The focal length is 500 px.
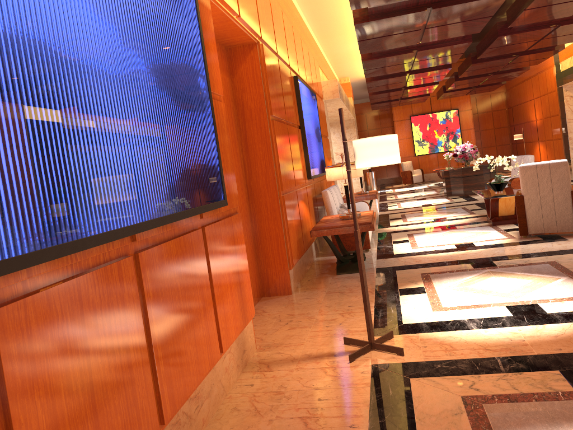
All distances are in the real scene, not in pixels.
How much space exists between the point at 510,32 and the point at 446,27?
2.12m

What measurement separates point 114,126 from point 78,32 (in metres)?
0.36

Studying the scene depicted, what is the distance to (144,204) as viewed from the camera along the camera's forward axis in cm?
209

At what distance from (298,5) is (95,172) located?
7850 mm

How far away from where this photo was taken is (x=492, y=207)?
770cm

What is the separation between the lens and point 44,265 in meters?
1.52

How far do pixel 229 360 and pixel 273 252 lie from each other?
84.5 inches

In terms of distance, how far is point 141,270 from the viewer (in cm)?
210

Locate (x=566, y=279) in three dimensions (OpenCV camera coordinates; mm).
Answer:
(2484, 744, 4397)

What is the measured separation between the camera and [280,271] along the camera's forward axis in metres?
5.21

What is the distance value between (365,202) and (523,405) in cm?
623

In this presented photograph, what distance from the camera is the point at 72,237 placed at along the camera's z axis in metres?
1.59

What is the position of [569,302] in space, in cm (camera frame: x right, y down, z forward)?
(216, 82, 379)

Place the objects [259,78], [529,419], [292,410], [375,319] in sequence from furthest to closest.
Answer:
[259,78] > [375,319] > [292,410] > [529,419]

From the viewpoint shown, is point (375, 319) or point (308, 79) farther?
point (308, 79)

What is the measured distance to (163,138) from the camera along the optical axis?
235 centimetres

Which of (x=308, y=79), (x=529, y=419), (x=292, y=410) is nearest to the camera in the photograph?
(x=529, y=419)

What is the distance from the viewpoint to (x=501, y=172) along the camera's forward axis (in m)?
20.1

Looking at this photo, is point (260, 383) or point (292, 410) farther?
point (260, 383)

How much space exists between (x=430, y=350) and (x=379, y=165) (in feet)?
4.13

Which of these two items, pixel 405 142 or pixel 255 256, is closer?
pixel 255 256

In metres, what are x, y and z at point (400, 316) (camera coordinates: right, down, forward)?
(0.92, 0.98, 4.01)

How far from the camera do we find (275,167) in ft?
17.0
